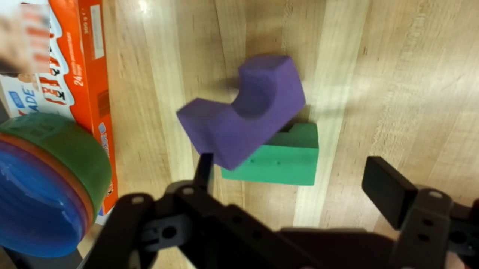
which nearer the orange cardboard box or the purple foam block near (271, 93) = the purple foam block
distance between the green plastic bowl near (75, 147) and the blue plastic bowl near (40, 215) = 9.5 centimeters
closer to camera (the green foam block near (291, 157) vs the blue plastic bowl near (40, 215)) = the green foam block
